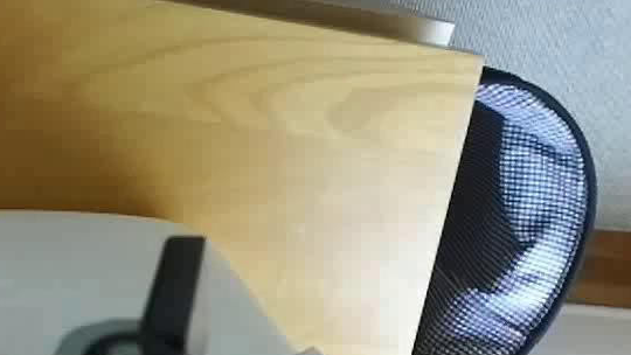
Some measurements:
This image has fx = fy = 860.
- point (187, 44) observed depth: 0.493 m
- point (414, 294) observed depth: 0.580 m
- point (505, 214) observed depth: 1.023 m
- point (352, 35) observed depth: 0.514 m
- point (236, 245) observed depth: 0.536 m
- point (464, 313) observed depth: 1.047 m
